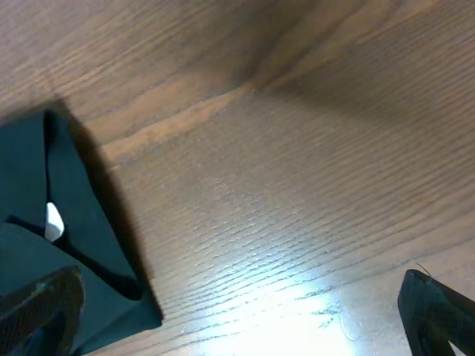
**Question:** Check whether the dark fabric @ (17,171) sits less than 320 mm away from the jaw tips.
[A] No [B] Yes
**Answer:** [B] Yes

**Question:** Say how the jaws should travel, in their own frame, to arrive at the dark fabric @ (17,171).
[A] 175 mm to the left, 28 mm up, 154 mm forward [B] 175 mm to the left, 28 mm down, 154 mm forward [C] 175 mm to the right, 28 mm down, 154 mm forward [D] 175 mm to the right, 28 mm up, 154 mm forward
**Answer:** [B] 175 mm to the left, 28 mm down, 154 mm forward

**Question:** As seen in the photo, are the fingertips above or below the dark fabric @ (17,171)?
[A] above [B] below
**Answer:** [B] below

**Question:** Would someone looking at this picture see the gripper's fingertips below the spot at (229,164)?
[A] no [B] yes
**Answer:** [B] yes

